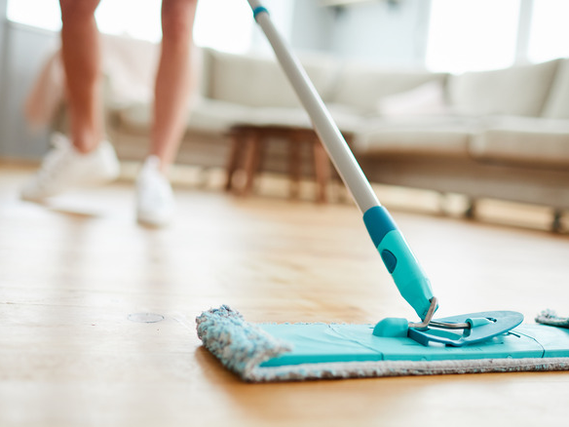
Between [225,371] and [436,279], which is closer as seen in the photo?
[225,371]

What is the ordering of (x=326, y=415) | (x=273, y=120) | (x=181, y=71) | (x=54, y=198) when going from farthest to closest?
1. (x=273, y=120)
2. (x=54, y=198)
3. (x=181, y=71)
4. (x=326, y=415)

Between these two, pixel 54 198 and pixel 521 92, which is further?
pixel 521 92

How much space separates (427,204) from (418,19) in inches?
86.2

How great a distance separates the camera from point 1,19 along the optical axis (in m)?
3.74

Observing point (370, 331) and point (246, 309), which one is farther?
point (246, 309)

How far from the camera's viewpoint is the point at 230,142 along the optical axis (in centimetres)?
336

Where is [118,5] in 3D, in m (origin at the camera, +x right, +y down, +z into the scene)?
(-1.21, -1.51, 4.45)

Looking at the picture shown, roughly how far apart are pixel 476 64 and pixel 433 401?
4910 mm

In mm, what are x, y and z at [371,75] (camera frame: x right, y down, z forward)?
(555, -877, 3898)

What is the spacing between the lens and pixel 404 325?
1.63 ft

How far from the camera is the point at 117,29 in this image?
13.7 ft

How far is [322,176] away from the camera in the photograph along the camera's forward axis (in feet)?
8.95

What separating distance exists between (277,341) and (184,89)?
3.56ft

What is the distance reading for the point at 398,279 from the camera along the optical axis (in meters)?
0.52

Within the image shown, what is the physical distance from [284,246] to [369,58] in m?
4.86

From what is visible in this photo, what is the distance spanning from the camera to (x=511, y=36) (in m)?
4.57

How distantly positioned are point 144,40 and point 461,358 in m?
3.51

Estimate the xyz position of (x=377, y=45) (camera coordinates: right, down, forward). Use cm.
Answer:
(85, -153, 559)

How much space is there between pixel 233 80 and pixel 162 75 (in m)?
2.47

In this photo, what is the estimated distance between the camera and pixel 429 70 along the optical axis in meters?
3.76

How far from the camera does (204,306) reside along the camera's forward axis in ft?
1.99

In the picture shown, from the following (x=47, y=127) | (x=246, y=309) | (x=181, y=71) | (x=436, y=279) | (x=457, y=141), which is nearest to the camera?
(x=246, y=309)
